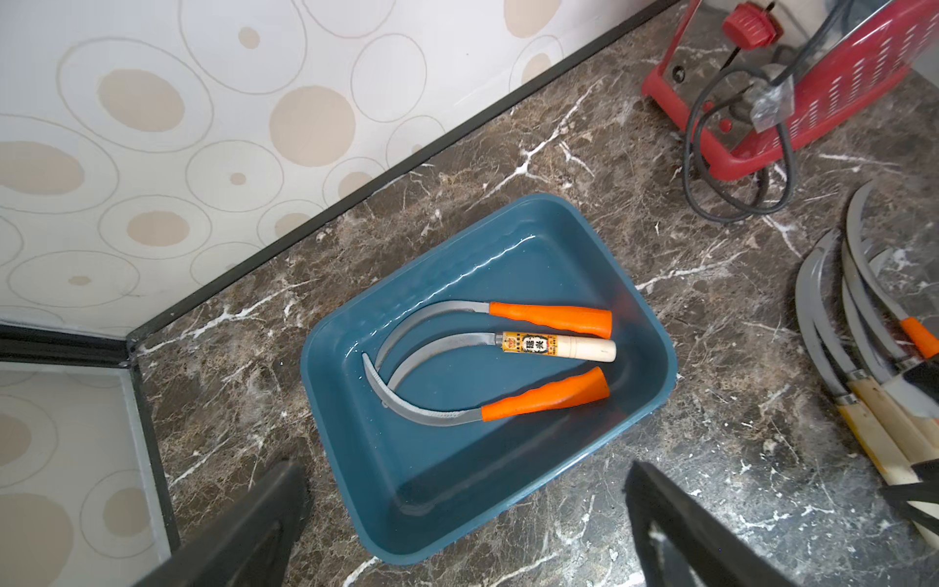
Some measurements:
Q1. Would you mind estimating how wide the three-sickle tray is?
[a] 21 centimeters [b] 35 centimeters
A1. [b] 35 centimeters

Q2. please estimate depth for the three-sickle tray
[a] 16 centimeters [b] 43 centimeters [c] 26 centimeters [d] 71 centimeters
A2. [b] 43 centimeters

